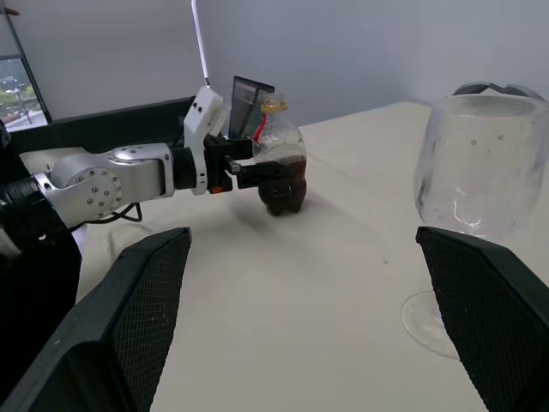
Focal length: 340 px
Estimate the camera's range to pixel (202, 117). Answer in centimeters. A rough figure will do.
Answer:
About 36cm from the camera.
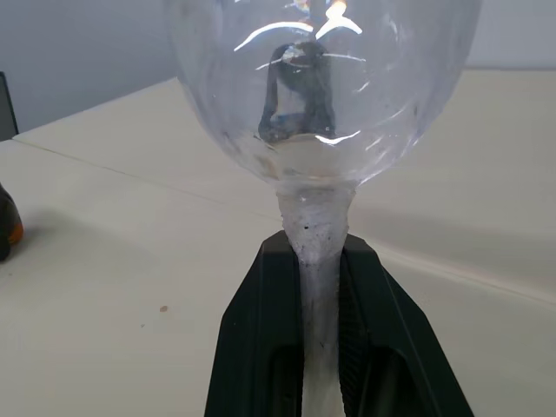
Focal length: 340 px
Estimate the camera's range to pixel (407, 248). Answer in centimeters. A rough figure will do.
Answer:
About 18cm from the camera.
